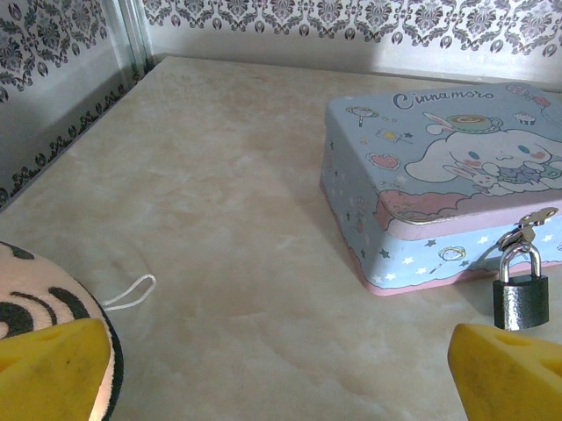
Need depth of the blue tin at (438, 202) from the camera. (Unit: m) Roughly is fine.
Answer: approximately 0.18 m
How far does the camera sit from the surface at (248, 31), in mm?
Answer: approximately 469 mm
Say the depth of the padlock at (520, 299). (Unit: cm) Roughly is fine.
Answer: approximately 20 cm
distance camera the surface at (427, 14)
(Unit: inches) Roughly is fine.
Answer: approximately 16 in
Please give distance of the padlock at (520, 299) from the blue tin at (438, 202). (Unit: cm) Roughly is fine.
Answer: approximately 8 cm
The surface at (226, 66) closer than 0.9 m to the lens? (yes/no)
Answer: yes
